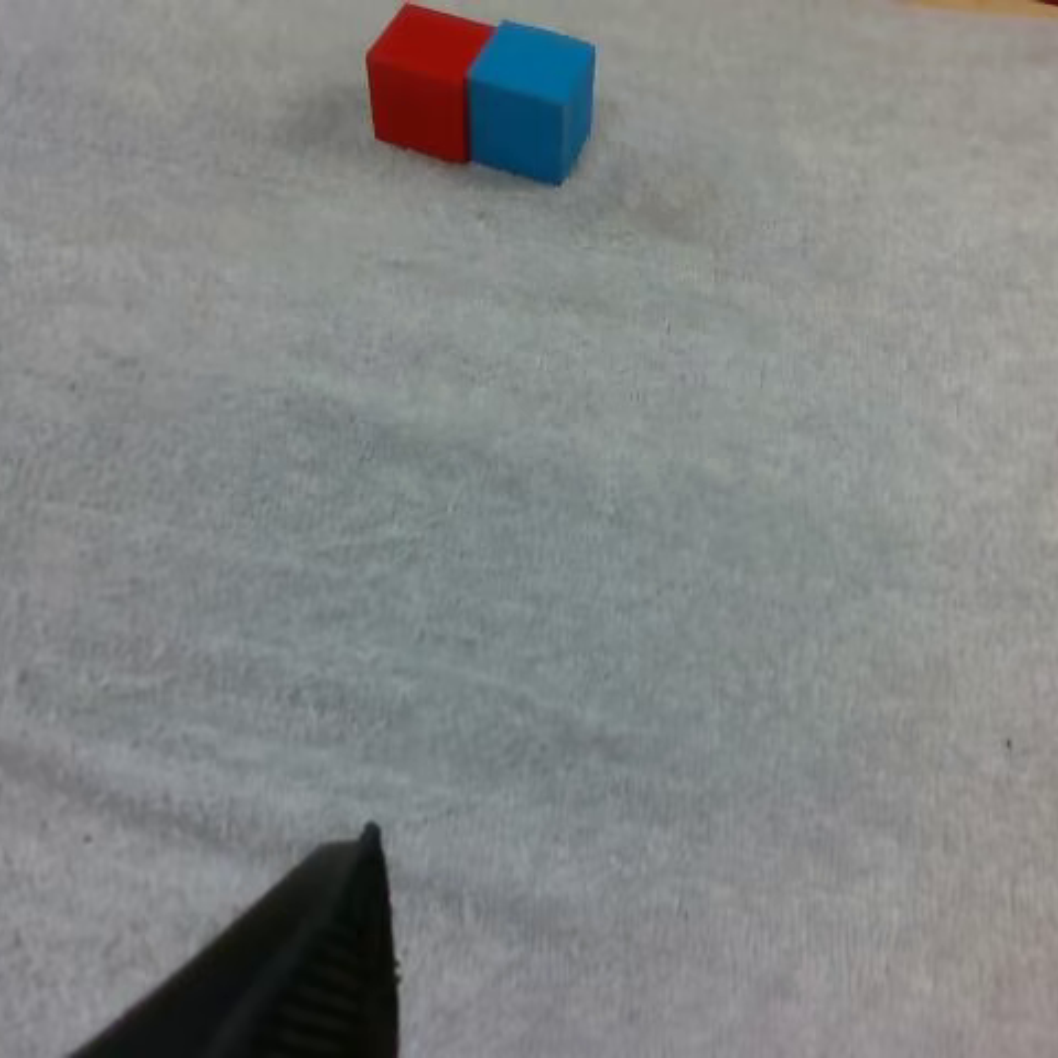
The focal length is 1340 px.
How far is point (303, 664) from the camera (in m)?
0.419
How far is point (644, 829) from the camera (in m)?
0.399
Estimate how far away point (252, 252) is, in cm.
51.5
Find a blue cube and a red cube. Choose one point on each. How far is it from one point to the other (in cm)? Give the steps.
Blue cube: at (534, 76), depth ≈ 52.7 cm
Red cube: at (426, 49), depth ≈ 53.3 cm
Gap in the image plane ≈ 4.5 cm
Depth gap = 53.3 − 52.7 = 0.6 cm
Total distance = √(gap in the image plane² + depth gap²) = √(4.5² + 0.6²) = 4.5 cm
